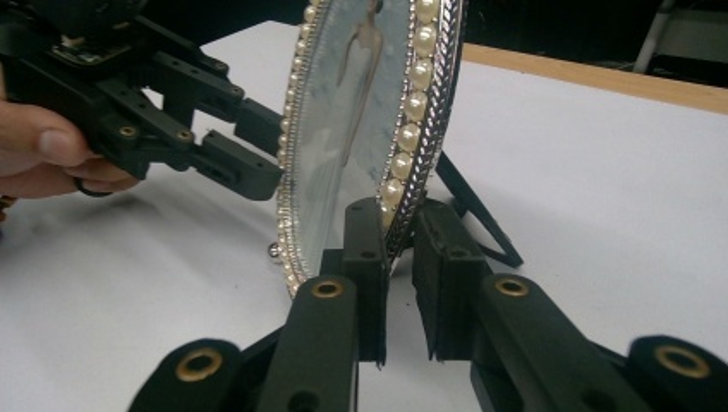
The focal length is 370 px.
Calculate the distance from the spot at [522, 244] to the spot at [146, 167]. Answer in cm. 20.4 cm
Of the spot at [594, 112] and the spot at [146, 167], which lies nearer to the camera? The spot at [146, 167]
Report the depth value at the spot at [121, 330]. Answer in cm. 19.1 cm
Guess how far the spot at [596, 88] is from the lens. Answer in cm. 34.0 cm
